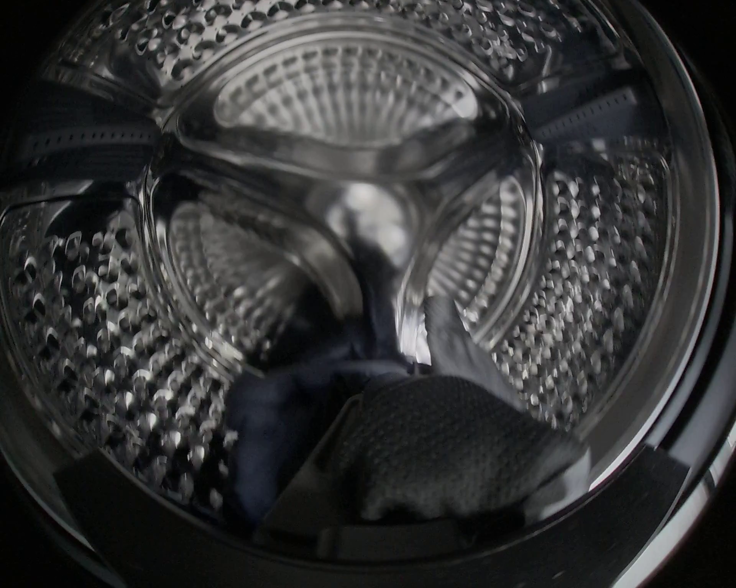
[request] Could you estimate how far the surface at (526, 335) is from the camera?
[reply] 24.4 centimeters
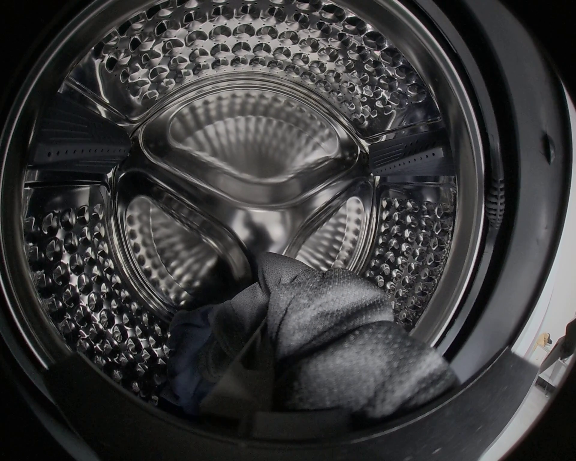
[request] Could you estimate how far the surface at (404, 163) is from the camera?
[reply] 18.6 centimeters
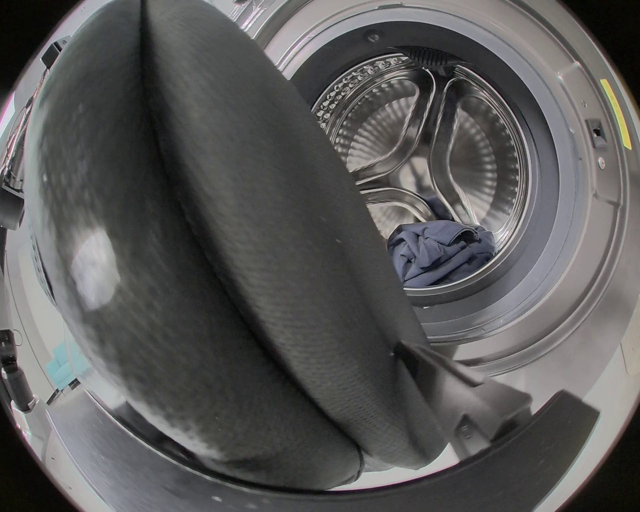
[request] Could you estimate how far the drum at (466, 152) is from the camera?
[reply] 26.2 centimeters
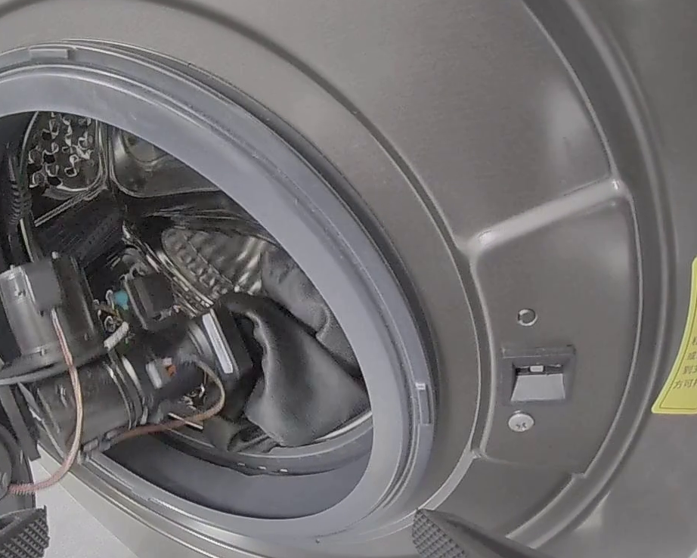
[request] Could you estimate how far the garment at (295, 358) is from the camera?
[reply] 27.3 centimeters
